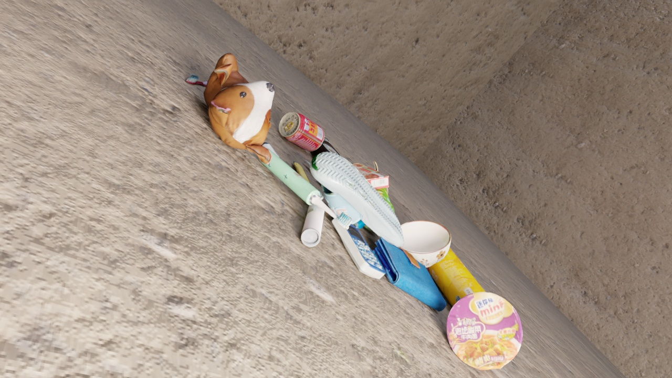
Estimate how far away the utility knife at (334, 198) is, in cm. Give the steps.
Edge pixels: (311, 160), (362, 228)
Actual size across the view ≈ 16.8 cm
Size in pixels = sqrt((362 - 311)^2 + (228 - 160)^2) = 85 px
Focal length ≈ 480 px
Distance = focal length * actual size / size in pixels = 480 * 16.8 / 85 = 94.9 cm
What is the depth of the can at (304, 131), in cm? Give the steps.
Edge pixels: (281, 118), (321, 144)
Actual size across the view ≈ 11.0 cm
Size in pixels = sqrt((321 - 281)^2 + (144 - 118)^2) = 48 px
Distance = focal length * actual size / size in pixels = 480 * 11.0 / 48 = 110.0 cm
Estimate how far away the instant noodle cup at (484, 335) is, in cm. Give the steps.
Edge pixels: (484, 291), (484, 369)
Actual size across the view ≈ 12.2 cm
Size in pixels = 369 - 291 = 78 px
Distance = focal length * actual size / size in pixels = 480 * 12.2 / 78 = 75.1 cm
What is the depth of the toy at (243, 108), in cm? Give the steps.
Edge pixels: (225, 54), (268, 163)
Actual size across the view ≈ 18.8 cm
Size in pixels = sqrt((268 - 225)^2 + (163 - 54)^2) = 117 px
Distance = focal length * actual size / size in pixels = 480 * 18.8 / 117 = 77.1 cm
